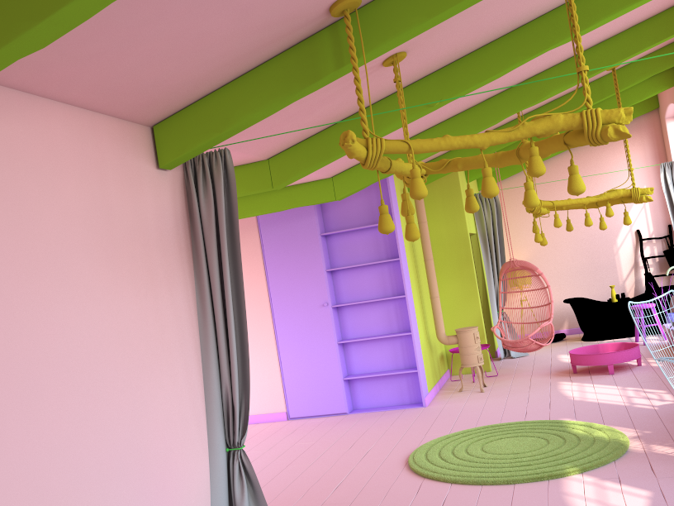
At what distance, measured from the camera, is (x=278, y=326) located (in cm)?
964

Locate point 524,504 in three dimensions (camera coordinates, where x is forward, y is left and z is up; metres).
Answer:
(5.19, -1.31, -1.77)

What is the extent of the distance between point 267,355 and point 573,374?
13.4ft

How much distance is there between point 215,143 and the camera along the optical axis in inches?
185

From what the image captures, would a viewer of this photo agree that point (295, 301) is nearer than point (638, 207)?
Yes

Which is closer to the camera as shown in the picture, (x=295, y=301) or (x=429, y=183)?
(x=295, y=301)

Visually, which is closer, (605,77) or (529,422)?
(529,422)

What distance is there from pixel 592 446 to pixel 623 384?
9.08ft

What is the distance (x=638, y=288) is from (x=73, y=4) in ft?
42.0

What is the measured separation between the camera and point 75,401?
3580 millimetres

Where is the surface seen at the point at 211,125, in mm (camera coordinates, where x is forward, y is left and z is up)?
(4586, 793, 803)

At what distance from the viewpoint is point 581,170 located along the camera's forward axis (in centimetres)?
1375

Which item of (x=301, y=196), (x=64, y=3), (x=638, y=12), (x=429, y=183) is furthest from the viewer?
(x=429, y=183)

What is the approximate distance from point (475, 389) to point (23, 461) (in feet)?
24.5

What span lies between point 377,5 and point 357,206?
17.6ft

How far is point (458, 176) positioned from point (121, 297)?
780cm

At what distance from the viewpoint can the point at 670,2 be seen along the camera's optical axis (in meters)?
7.37

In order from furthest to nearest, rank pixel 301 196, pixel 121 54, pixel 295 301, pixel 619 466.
pixel 295 301
pixel 301 196
pixel 619 466
pixel 121 54

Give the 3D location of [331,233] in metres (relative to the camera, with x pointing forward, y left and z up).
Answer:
(9.47, 0.07, 0.25)

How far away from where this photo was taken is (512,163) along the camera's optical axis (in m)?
4.88

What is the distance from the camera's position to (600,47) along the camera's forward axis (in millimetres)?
7747

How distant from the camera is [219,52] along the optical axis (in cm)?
408

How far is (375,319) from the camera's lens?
9534 millimetres
